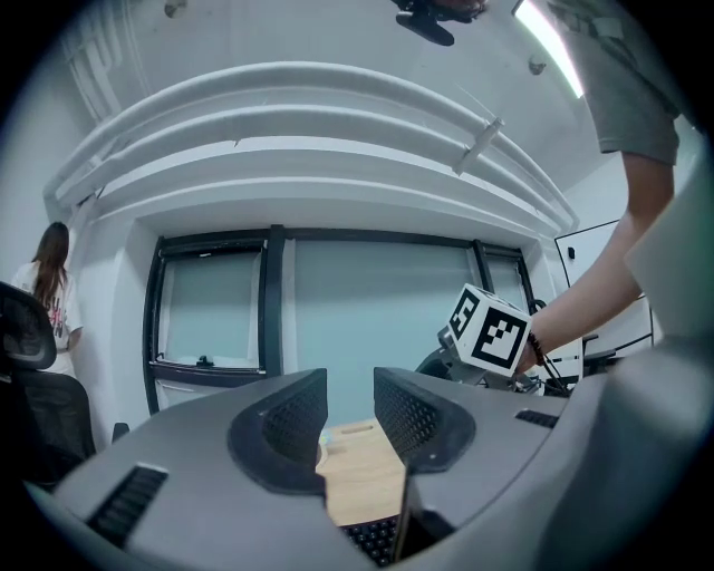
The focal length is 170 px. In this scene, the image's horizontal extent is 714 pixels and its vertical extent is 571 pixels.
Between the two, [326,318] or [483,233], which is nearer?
[326,318]

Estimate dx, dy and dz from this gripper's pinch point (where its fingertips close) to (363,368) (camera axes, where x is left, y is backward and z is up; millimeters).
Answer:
(-41, -825, -432)

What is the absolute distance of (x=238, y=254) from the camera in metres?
0.93

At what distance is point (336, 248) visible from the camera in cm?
108.4

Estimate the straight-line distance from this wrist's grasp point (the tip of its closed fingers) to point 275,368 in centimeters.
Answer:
85.6

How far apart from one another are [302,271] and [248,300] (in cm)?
36.9

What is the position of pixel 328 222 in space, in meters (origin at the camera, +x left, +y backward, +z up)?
(0.161, -0.989, 0.393)

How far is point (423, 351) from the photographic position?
3.398 feet

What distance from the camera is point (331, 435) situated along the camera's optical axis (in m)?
0.50

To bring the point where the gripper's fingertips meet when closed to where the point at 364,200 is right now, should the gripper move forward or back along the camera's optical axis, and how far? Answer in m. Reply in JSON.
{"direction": "forward", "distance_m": 0.712}

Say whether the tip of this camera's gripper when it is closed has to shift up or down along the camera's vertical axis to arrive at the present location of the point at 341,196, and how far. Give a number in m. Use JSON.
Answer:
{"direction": "up", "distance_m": 0.511}

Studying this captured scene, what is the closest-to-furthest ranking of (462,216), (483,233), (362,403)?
1. (362,403)
2. (462,216)
3. (483,233)

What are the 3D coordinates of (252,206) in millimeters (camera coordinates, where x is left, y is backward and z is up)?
(529, -748, 413)

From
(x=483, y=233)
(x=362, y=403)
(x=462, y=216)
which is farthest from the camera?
(x=483, y=233)

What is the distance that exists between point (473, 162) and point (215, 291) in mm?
1715

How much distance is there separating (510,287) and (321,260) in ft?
6.15

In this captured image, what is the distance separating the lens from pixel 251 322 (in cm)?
86.4

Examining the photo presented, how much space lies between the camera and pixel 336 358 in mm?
921

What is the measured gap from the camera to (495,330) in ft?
0.41

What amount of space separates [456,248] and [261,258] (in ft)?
4.95

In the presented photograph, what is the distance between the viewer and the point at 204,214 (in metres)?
0.70

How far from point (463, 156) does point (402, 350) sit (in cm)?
123.0

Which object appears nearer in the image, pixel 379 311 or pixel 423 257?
pixel 379 311

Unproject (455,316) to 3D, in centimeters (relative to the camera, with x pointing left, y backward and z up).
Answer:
(-12.5, -18.9, -3.7)

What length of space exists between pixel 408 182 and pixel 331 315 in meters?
0.94

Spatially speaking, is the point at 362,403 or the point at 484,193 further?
the point at 484,193

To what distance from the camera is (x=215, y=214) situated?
28.80 inches
